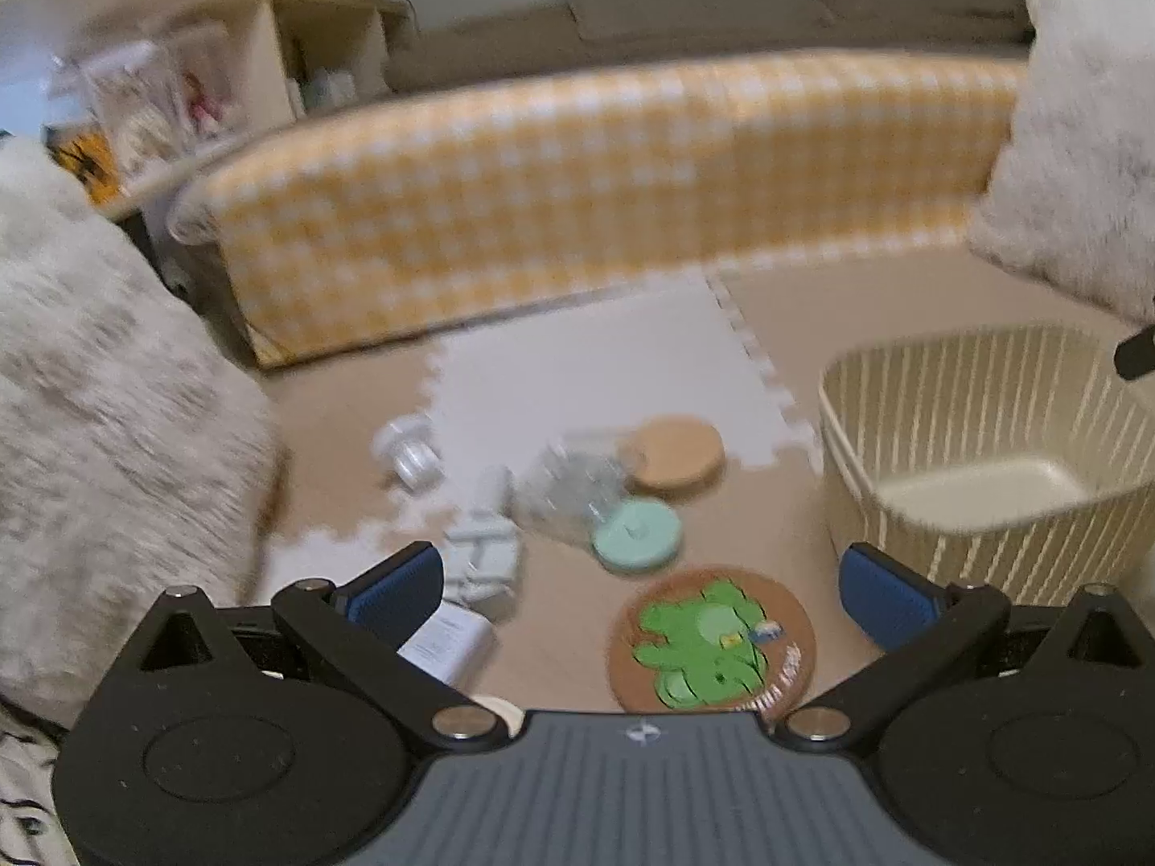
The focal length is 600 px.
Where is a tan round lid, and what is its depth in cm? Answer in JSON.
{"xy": [676, 454], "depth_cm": 37.7}
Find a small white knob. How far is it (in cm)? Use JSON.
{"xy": [410, 453], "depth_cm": 39.7}
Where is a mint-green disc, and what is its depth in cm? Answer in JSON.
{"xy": [637, 535], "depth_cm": 33.0}
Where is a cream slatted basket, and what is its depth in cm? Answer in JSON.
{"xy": [997, 384], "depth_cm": 30.9}
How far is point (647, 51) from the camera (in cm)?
140.5
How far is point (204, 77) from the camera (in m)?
0.672
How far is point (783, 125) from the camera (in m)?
0.521
